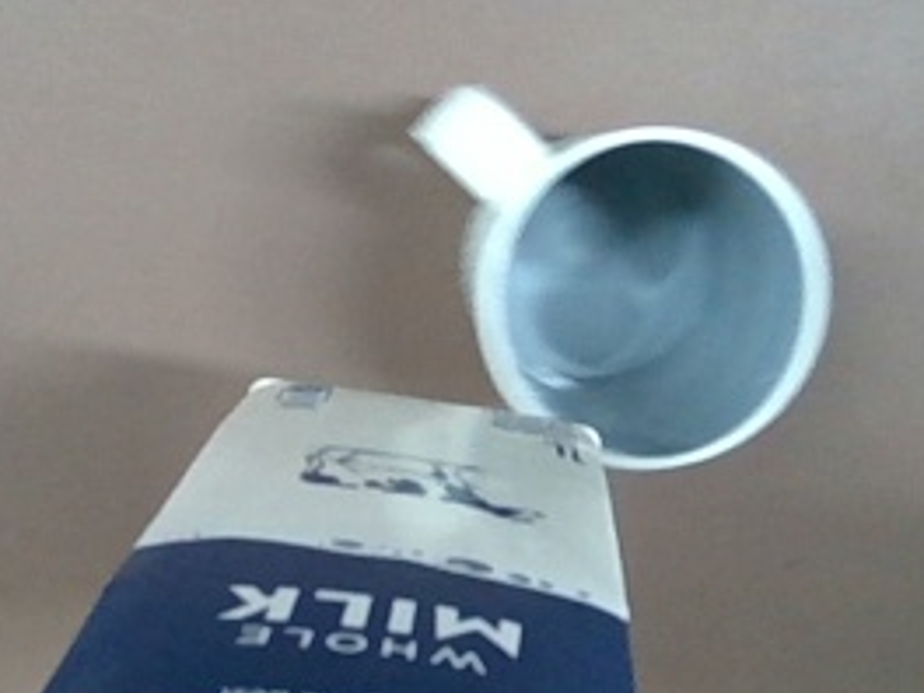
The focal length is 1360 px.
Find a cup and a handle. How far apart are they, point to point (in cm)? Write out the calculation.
Cup: at (649, 267), depth ~ 41.3 cm
Handle: at (477, 138), depth ~ 40.0 cm
Gap across the image ~ 6.4 cm
Depth gap = 41.3 - 40.0 = 1.3 cm
Straight-line distance = sqrt(gap across the image**2 + depth gap**2) = sqrt(6.4**2 + 1.3**2) = 6.5 cm
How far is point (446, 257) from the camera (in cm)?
41.6
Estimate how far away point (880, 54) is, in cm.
40.2
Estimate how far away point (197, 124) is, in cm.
40.2
